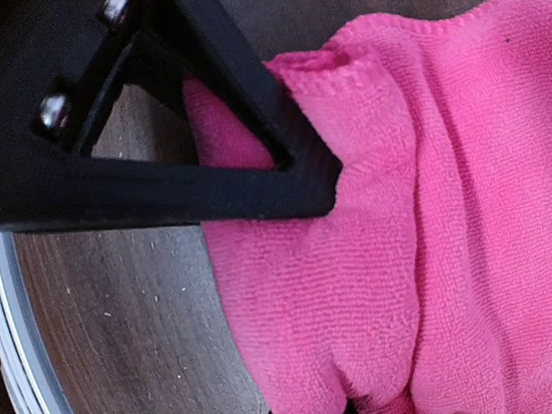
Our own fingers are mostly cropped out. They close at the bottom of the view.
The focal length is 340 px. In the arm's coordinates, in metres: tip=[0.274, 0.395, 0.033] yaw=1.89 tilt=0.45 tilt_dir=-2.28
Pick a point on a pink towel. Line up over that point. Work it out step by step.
Pink towel: pixel (453, 301)
Going straight down, the gripper lands at: (313, 411)
Gap right in the image ≈ 0.038 m
Gap up in the image ≈ 0.036 m
Image right, in the arm's axes = (cos(yaw), sin(yaw)) = (cos(1.89), sin(1.89)) = (-0.314, 0.949)
Image up, in the arm's axes = (-sin(yaw), cos(yaw)) = (-0.949, -0.314)
Move = gap right * image right + gap up * image up = 0.038 * (-0.314, 0.949) + 0.036 * (-0.949, -0.314) = (-0.046, 0.025) m
Target = tip + move = (0.274, 0.395) + (-0.046, 0.025) = (0.228, 0.420) m
Length of the move = sqrt((-0.046)^2 + 0.025^2) = 0.052 m
Lined up before moving (within 0.02 m)? 0.052 >= 0.02, so no
